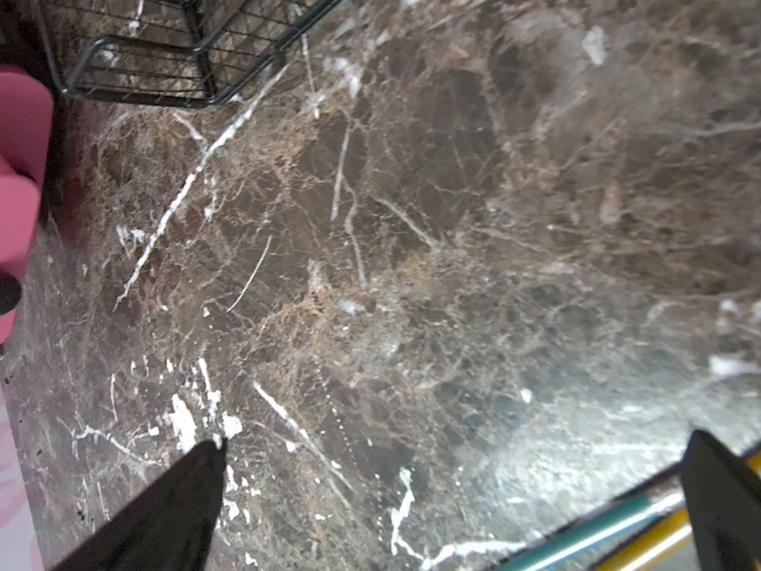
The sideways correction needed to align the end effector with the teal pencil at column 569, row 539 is 4.7 cm to the right.
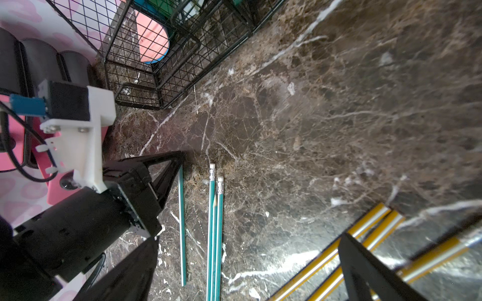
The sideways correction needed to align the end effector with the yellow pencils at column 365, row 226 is 9.2 cm to the right.
